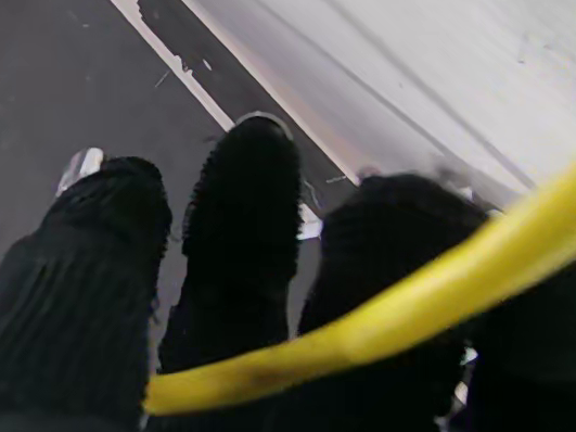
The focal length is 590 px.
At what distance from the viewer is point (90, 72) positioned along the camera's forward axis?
25.64 inches

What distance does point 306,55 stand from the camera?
43.4 cm

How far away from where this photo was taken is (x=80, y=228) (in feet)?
0.282

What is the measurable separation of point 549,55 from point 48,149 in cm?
55.2

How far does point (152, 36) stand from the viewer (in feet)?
2.150

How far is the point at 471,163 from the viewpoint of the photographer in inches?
14.08

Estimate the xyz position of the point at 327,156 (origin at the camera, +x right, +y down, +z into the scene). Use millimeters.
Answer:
(34, -59, 607)

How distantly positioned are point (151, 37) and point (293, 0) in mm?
339

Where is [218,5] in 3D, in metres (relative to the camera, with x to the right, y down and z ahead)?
(-0.061, -0.182, 0.505)

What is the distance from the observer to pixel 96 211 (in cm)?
9.0

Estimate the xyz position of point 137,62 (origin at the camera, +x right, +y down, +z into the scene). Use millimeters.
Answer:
(-172, -176, 651)

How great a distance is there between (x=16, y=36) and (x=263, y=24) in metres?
0.381

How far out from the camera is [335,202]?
61.0 centimetres

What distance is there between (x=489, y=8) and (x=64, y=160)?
20.55 inches

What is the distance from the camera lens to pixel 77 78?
65.0 centimetres

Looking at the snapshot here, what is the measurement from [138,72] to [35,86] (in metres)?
0.129

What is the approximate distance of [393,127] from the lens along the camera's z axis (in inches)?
16.18
